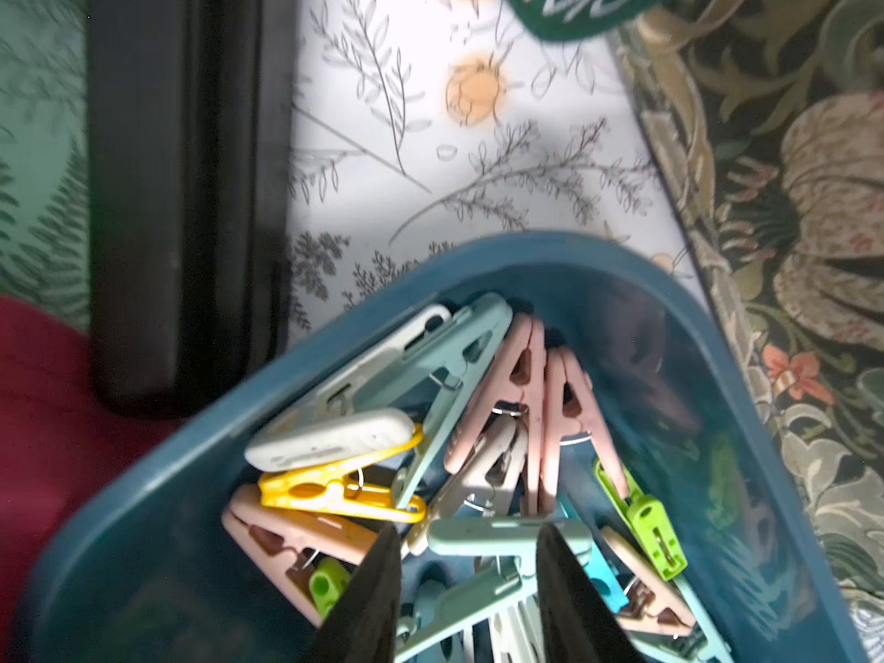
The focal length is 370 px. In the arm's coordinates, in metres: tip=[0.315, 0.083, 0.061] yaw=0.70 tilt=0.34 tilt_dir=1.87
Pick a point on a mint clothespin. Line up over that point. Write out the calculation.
Mint clothespin: at (503, 536)
Going straight down, the gripper lands at: (454, 478)
Offset right in the picture ≈ 0.014 m
Offset up in the picture ≈ -0.013 m
Picture right, in the arm's axes = (cos(yaw), sin(yaw)) = (cos(0.70), sin(0.70)) = (0.765, 0.644)
Picture up, in the arm's axes = (-sin(yaw), cos(yaw)) = (-0.644, 0.765)
Move = offset right · picture right + offset up · picture up = 0.014 · (0.765, 0.644) + (-0.013) · (-0.644, 0.765) = (0.019, -0.001) m
Target = tip + move = (0.315, 0.083) + (0.019, -0.001) = (0.334, 0.082) m
Distance to move = √(0.019² + (-0.001)²) = 0.019 m
Lined up before the move (within 0.02 m)? 0.019 < 0.02, so yes
